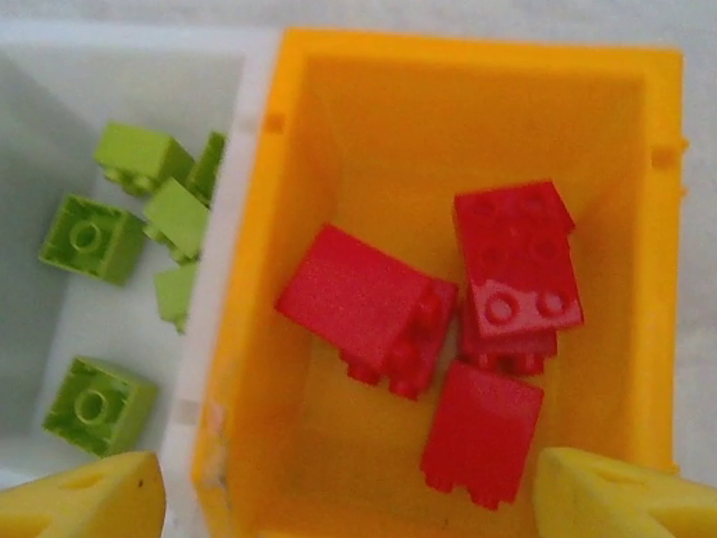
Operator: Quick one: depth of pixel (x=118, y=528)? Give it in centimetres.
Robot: 8
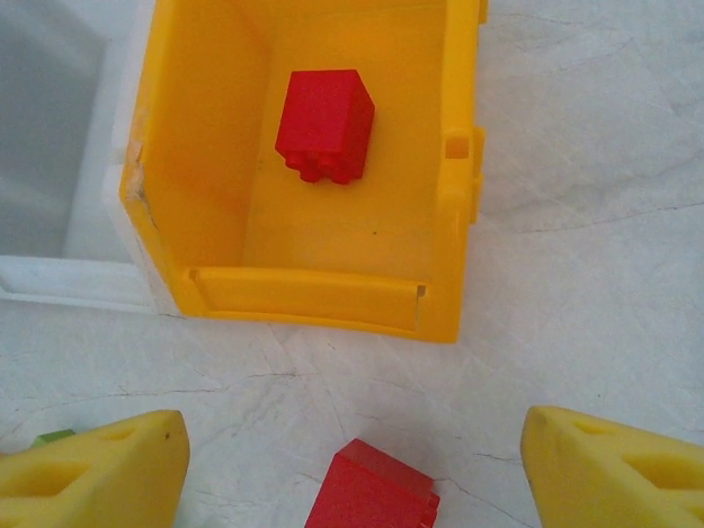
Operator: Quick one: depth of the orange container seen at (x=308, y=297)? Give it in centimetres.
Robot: 17
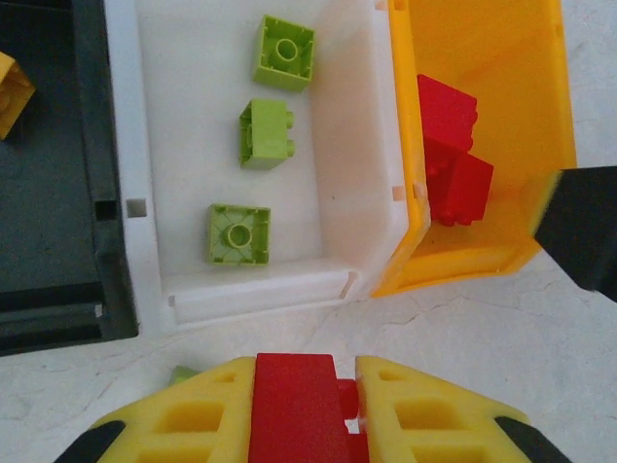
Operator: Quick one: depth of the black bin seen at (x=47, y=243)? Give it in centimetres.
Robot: 19
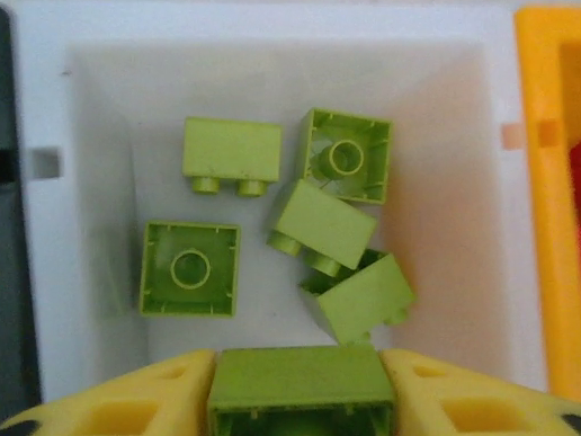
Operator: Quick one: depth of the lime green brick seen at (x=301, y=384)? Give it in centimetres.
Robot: 8
